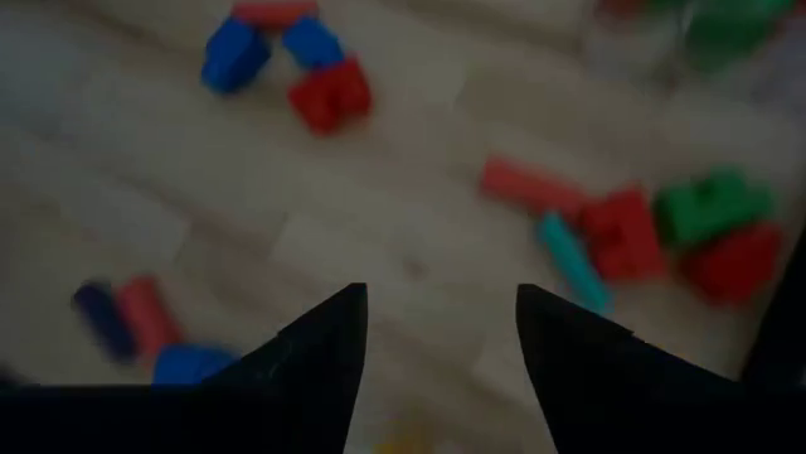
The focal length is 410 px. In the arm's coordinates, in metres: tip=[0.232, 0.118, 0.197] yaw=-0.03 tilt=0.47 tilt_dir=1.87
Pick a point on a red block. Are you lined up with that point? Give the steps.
Red block: at (617, 225)
Spot straight below the gripper: (465, 276)
Offset right in the image ≈ 0.105 m
Offset up in the image ≈ 0.036 m
Image right, in the arm's axes = (cos(yaw), sin(yaw)) = (cos(-0.03), sin(-0.03)) = (1.000, -0.030)
Image up, in the arm's axes = (-sin(yaw), cos(yaw)) = (0.030, 1.000)
Move = offset right × image right + offset up × image up = 0.105 × (1.000, -0.030) + 0.036 × (0.030, 1.000) = (0.106, 0.033) m
Target = tip + move = (0.232, 0.118) + (0.106, 0.033) = (0.338, 0.151) m
Distance to move = √(0.106² + 0.033²) = 0.111 m
Lined up (within 0.02 m)? 0.111 ≥ 0.02, so no
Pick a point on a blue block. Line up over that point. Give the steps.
Blue block: at (556, 235)
Spot straight below the gripper: (465, 276)
Offset right in the image ≈ 0.064 m
Offset up in the image ≈ 0.030 m
Image right, in the arm's axes = (cos(yaw), sin(yaw)) = (cos(-0.03), sin(-0.03)) = (1.000, -0.030)
Image up, in the arm's axes = (-sin(yaw), cos(yaw)) = (0.030, 1.000)
Move = offset right × image right + offset up × image up = 0.064 × (1.000, -0.030) + 0.030 × (0.030, 1.000) = (0.065, 0.028) m
Target = tip + move = (0.232, 0.118) + (0.065, 0.028) = (0.297, 0.146) m
Distance to move = √(0.065² + 0.028²) = 0.071 m
Already lined up (within 0.02 m)? 0.071 ≥ 0.02, so no
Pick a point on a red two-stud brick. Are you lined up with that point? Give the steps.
Red two-stud brick: at (331, 96)
Spot straight below the gripper: (465, 276)
Offset right in the image ≈ -0.104 m
Offset up in the image ≈ 0.142 m
Image right, in the arm's axes = (cos(yaw), sin(yaw)) = (cos(-0.03), sin(-0.03)) = (1.000, -0.030)
Image up, in the arm's axes = (-sin(yaw), cos(yaw)) = (0.030, 1.000)
Move = offset right × image right + offset up × image up = -0.104 × (1.000, -0.030) + 0.142 × (0.030, 1.000) = (-0.100, 0.145) m
Target = tip + move = (0.232, 0.118) + (-0.100, 0.145) = (0.132, 0.263) m
Distance to move = √((-0.100)² + 0.145²) = 0.176 m
Lined up (within 0.02 m)? 0.176 ≥ 0.02, so no
